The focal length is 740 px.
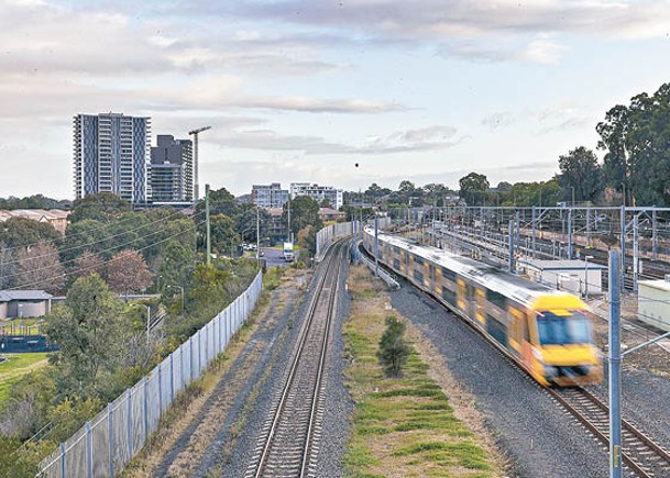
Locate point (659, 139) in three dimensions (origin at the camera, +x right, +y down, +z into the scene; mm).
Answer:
(25233, -7784, 57844)

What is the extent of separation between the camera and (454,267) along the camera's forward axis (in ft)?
109

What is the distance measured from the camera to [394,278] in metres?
54.5

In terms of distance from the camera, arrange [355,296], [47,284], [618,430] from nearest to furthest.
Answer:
[618,430], [355,296], [47,284]

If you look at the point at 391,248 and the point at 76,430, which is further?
the point at 391,248

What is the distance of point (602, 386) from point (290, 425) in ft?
29.4

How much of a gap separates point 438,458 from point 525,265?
3066 cm

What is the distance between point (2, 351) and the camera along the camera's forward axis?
52.0m

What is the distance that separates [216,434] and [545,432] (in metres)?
7.70

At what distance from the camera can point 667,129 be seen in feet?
189

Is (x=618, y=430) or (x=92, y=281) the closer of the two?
(x=618, y=430)

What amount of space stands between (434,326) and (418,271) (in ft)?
38.5

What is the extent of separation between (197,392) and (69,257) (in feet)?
206

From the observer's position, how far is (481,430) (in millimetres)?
17531

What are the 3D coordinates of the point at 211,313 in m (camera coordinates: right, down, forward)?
(-5.49, 3.33, 33.12)

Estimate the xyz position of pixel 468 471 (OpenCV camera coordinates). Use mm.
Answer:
(2620, 4590, 14641)

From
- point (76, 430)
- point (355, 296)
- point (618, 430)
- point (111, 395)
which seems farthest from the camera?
point (355, 296)

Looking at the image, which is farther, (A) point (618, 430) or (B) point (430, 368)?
(B) point (430, 368)

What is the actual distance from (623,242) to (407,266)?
1527 centimetres

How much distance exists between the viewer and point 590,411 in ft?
59.9

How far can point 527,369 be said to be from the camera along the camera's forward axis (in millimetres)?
21094

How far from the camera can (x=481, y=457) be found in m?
15.5

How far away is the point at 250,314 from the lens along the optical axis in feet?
129
